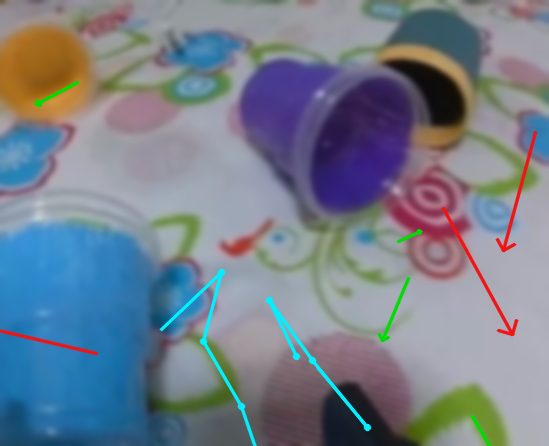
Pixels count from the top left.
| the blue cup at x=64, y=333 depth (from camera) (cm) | 13.1 |
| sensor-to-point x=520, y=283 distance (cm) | 21.7 |
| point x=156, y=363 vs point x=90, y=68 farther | point x=90, y=68 |
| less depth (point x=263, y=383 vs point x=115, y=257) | point x=115, y=257 |
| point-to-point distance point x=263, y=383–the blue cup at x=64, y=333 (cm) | 8.3 |
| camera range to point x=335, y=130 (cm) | 27.1 |
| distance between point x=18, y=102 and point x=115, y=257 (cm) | 23.2 |
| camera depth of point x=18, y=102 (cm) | 31.7 |
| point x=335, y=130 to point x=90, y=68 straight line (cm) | 17.4 |
